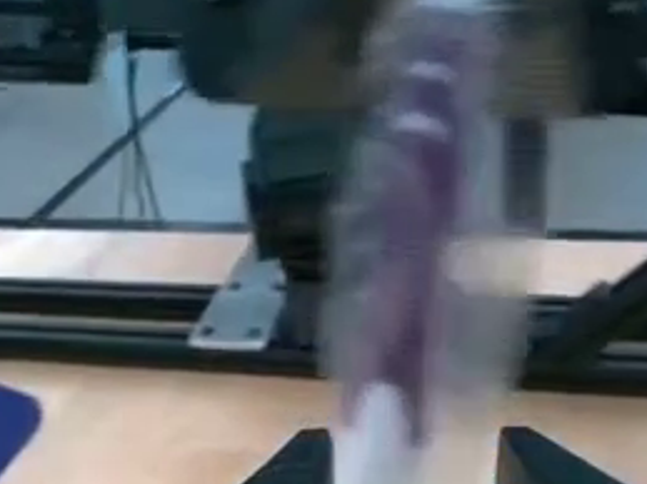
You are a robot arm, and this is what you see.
What's the distance to the spot at pixel (196, 8) from the camera position (cm)? 13 centimetres.
which one is more distant the spot at pixel (63, 205) or the spot at pixel (218, 293) The spot at pixel (63, 205).
What is the depth value of the spot at pixel (166, 315) (cm)? 55 centimetres.
Is the spot at pixel (281, 238) farther from the camera than the spot at pixel (93, 215), or is it the other way around? The spot at pixel (93, 215).
Need depth of the spot at pixel (345, 46) from the camera. [cm] 12 centimetres.
Checking: how far is the spot at pixel (93, 215) from the spot at pixel (166, 315) (cm)? 238 centimetres.
